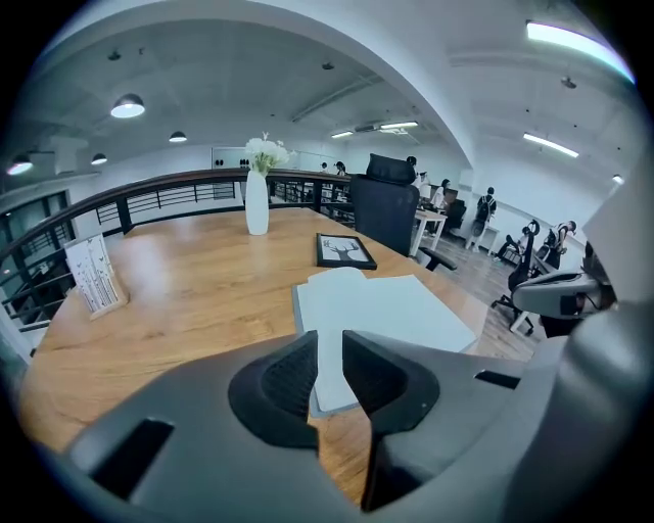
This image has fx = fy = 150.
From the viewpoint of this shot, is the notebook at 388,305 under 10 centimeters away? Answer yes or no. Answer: no
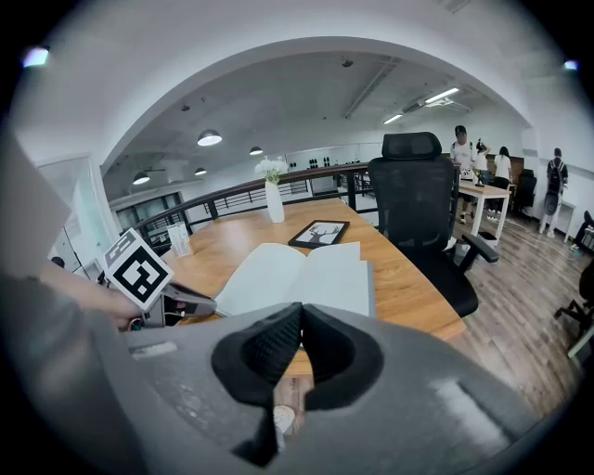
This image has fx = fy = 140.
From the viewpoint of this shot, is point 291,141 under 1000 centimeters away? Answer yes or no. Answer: yes
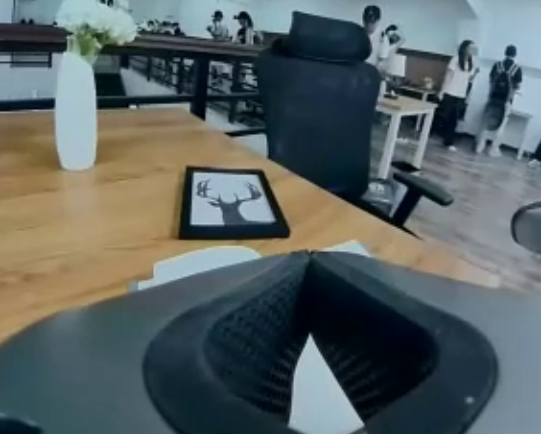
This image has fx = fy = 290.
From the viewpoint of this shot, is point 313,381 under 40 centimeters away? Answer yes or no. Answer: yes
